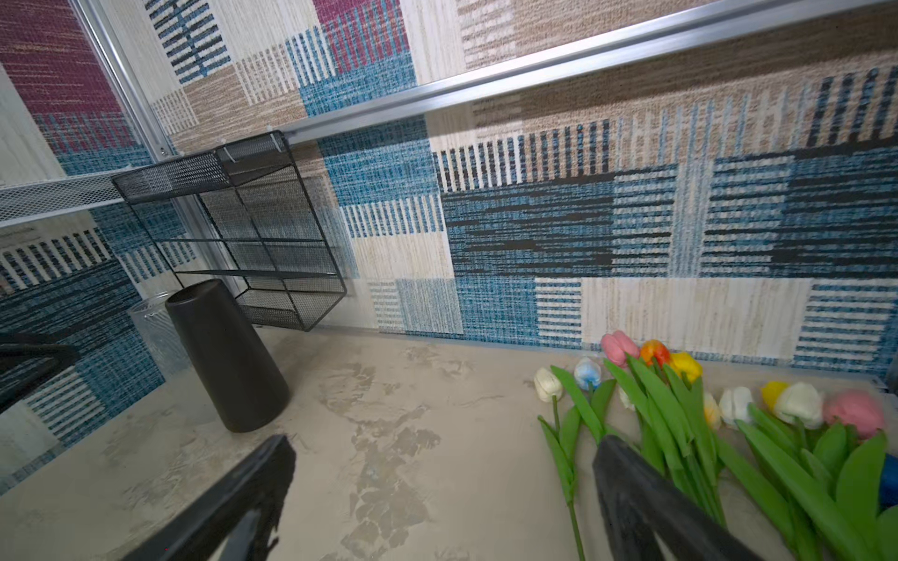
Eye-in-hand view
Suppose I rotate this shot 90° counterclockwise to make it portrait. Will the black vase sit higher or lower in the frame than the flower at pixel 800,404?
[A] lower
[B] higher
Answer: [A] lower
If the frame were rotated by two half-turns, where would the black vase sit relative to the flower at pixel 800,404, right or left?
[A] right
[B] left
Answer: [B] left
